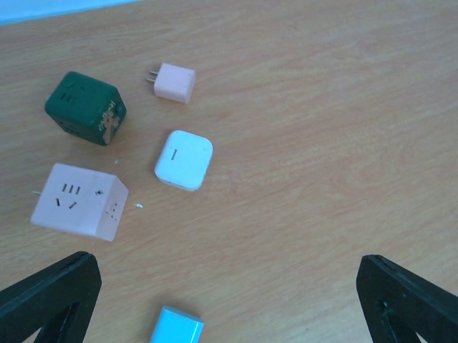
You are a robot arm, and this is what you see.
the dark green cube socket at 84,105 left/right of gripper:
Left.
in-plane offset from the gripper axis to the pale pink cube socket at 174,82:
7 cm to the left, 2 cm up.
side offset from the gripper to the white adapter at 81,201:
13 cm to the left.
the white adapter at 81,201 camera distance:
25 cm.
depth of the pale pink cube socket at 174,82:
34 cm.
TCP to the dark green cube socket at 84,105 along tool axis:
22 cm.
